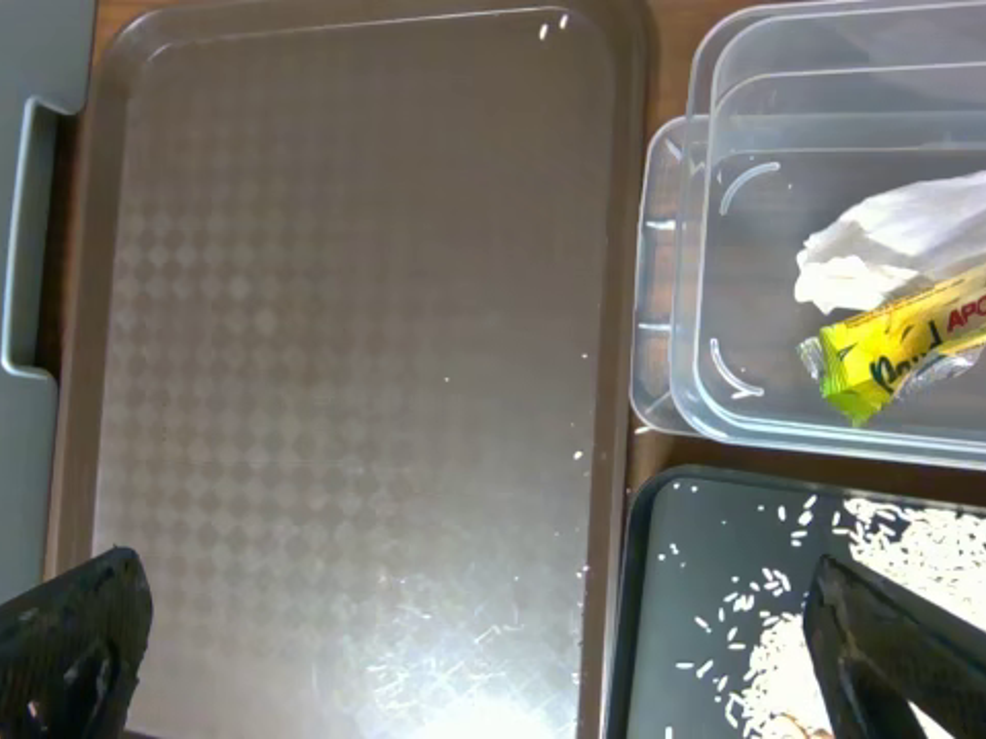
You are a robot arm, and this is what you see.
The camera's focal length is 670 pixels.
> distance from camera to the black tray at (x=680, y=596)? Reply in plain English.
I'd say 11.4 in.
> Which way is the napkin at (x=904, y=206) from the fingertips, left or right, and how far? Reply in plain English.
Looks like 6.6 in to the right.
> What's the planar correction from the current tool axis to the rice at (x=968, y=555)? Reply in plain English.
The sideways and vertical offset from the gripper's axis to the rice at (x=968, y=555) is 7.8 in to the right and 4.2 in down.
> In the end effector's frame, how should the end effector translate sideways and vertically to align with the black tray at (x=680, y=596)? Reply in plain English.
It's 3.6 in to the right and 5.5 in down.
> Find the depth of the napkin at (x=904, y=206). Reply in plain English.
10.1 in, roughly.
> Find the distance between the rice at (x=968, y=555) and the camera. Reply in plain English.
I'd say 10.3 in.
